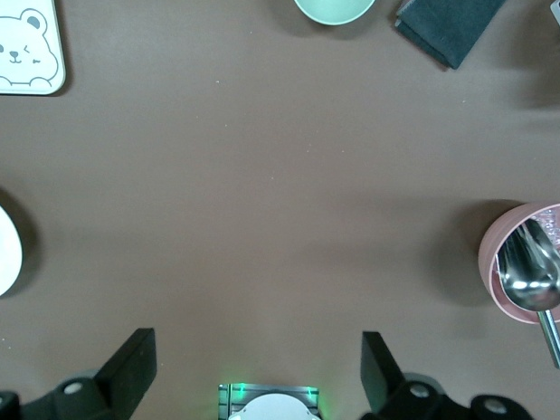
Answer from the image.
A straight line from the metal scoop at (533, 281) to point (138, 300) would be 64.4 cm long.
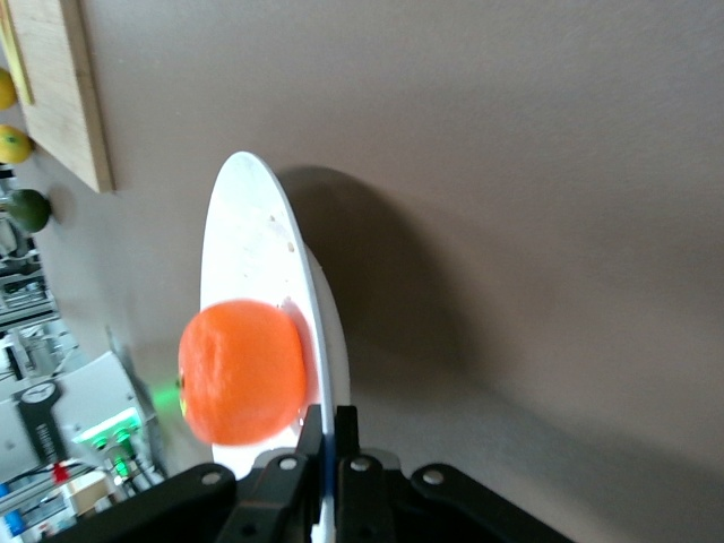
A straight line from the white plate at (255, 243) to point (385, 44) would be 12.0 cm long.
